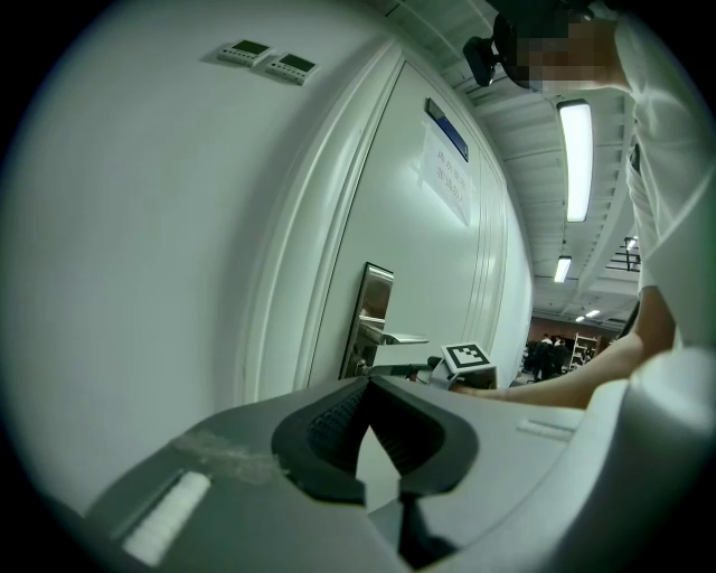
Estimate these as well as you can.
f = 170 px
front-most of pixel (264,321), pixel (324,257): pixel (264,321)
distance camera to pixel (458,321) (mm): 546
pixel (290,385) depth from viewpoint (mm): 242
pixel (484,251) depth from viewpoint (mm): 640
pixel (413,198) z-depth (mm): 370
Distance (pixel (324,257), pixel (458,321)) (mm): 521
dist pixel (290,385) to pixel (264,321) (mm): 122
